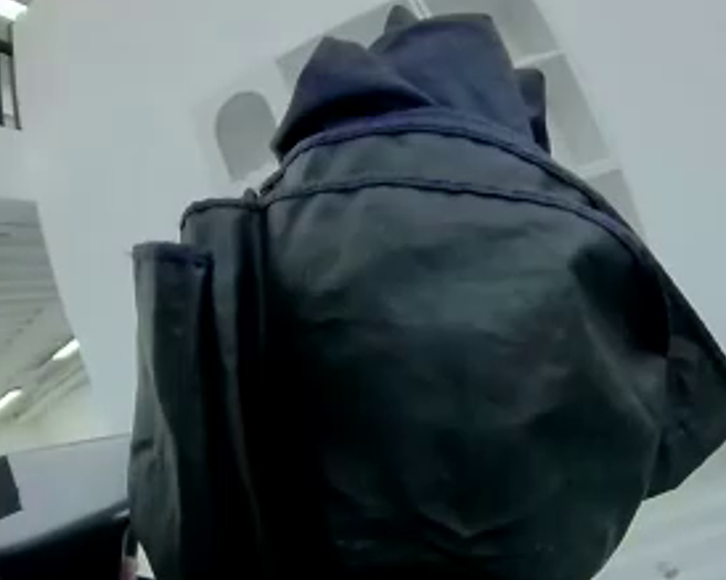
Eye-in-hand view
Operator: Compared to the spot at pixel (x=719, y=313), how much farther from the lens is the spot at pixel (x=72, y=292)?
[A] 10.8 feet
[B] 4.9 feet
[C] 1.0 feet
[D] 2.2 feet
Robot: [D] 2.2 feet
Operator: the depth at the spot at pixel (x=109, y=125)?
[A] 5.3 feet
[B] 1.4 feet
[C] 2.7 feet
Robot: [A] 5.3 feet
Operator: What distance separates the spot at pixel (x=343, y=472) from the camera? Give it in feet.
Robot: 0.2 feet
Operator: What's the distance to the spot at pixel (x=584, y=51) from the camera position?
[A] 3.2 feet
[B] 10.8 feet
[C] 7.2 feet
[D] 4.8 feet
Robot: [A] 3.2 feet
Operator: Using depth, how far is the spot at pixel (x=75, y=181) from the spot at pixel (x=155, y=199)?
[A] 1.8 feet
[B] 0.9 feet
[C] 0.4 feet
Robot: [A] 1.8 feet
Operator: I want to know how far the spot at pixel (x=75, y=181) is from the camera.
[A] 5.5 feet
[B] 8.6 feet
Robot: [A] 5.5 feet
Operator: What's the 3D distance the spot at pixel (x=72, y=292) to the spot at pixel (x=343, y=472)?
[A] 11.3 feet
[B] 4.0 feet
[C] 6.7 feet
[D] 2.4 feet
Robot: [C] 6.7 feet
